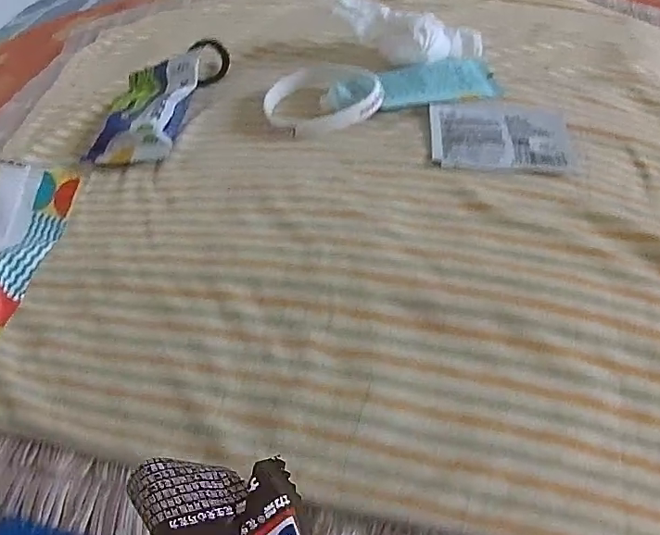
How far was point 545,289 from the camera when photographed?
0.745 feet

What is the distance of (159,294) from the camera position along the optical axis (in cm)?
25.6

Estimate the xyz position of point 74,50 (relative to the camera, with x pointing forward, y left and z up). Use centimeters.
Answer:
(54.0, 25.3, 25.0)

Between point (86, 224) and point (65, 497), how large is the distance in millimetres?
165

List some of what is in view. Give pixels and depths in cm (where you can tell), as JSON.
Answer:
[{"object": "teal card", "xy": [434, 85], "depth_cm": 33.1}, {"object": "white ring", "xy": [323, 98]}, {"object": "striped blanket", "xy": [416, 306], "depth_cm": 23.0}, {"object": "grey packet", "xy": [499, 136], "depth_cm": 30.3}]

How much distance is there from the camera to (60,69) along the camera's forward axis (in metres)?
0.512

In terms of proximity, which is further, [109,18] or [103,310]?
[109,18]

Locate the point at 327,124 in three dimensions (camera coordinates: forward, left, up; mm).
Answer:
(317, -1, 82)

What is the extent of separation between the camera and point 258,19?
1.524 ft

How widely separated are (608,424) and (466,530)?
6.9 cm

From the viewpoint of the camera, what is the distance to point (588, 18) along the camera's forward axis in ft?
1.362

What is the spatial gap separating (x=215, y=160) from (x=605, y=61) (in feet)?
0.923

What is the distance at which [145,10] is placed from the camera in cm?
54.4

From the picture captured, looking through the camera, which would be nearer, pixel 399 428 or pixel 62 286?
pixel 399 428

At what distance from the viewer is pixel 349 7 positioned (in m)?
0.356

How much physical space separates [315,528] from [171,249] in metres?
0.156

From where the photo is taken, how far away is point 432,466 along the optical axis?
18.3 centimetres

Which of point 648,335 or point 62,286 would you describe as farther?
point 62,286
